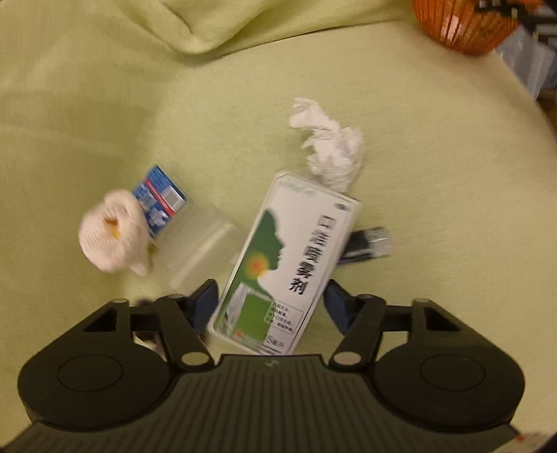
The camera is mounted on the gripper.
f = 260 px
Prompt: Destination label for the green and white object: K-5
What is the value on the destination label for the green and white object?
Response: The destination label for the green and white object reads K-5.

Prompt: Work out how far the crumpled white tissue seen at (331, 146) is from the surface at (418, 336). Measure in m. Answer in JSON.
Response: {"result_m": 0.154}

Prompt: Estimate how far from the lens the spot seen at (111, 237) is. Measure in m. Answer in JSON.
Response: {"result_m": 0.186}

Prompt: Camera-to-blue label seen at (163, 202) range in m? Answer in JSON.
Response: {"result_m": 0.224}

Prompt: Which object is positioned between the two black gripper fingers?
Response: A green and white packet-like object is between the two black gripper fingers.

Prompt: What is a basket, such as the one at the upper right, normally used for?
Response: A basket is normally used for holding or carrying items.

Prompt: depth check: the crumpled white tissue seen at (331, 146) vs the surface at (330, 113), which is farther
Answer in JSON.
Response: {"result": "surface at (330, 113)"}

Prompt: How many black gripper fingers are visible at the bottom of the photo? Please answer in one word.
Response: Two

